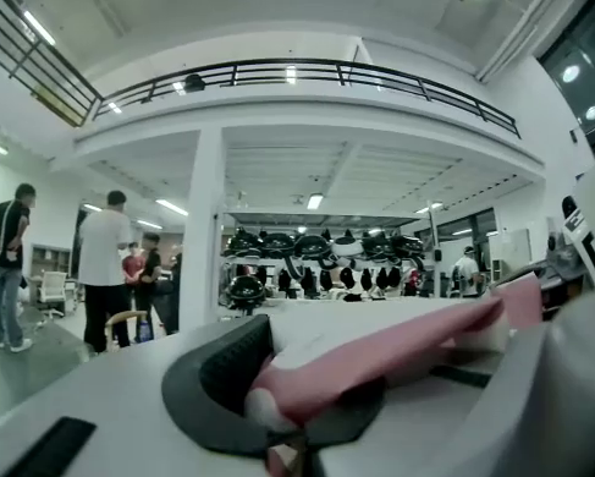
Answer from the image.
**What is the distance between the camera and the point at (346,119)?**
~154.1 centimeters

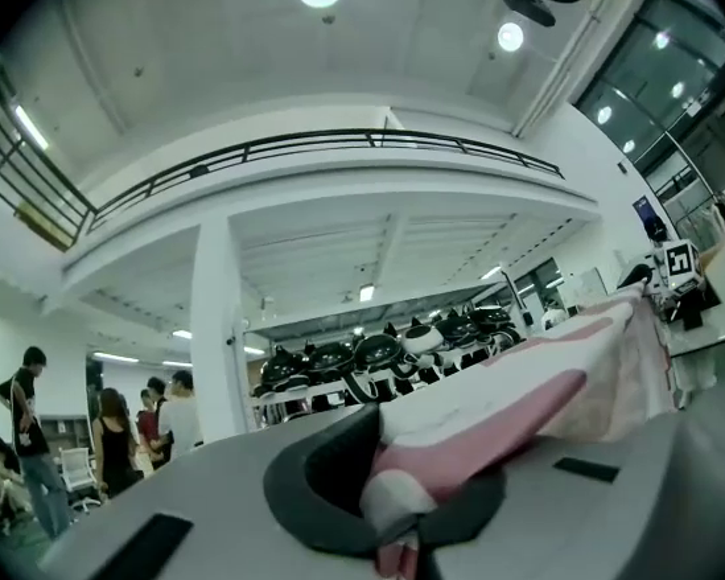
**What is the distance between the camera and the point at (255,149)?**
~189.7 centimeters

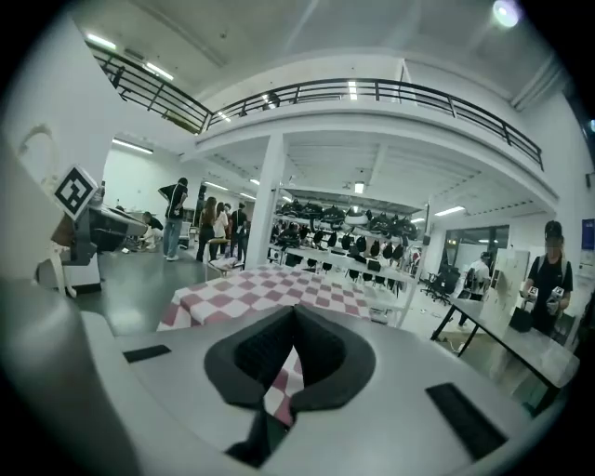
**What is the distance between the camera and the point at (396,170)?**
~237.8 centimeters

